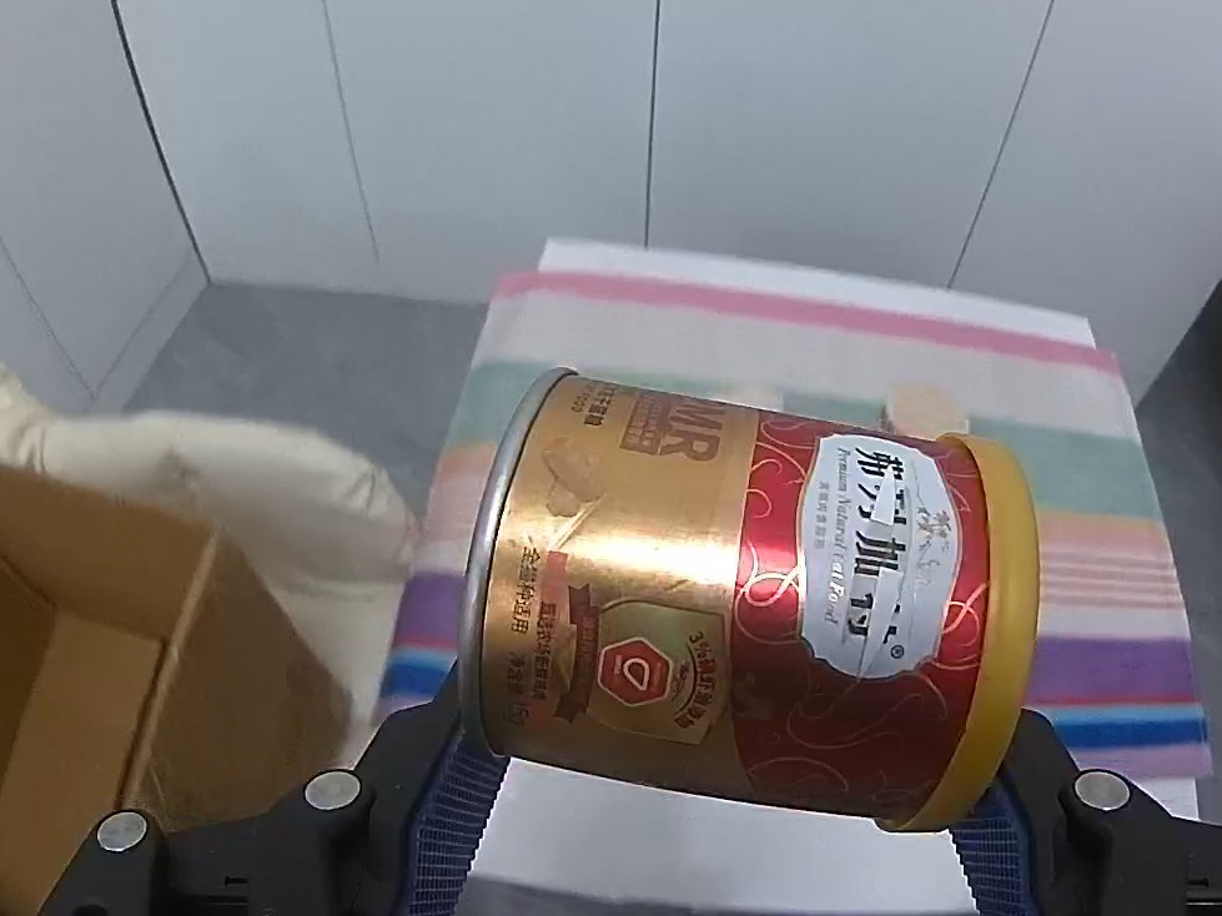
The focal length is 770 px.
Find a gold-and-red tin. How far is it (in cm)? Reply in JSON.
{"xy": [713, 595], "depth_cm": 7.7}
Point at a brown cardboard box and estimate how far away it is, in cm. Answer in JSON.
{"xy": [89, 669], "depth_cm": 42.7}
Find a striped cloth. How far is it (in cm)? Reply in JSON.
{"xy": [1115, 674], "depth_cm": 48.1}
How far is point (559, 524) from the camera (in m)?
0.079
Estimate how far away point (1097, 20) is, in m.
0.742
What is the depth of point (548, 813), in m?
0.402
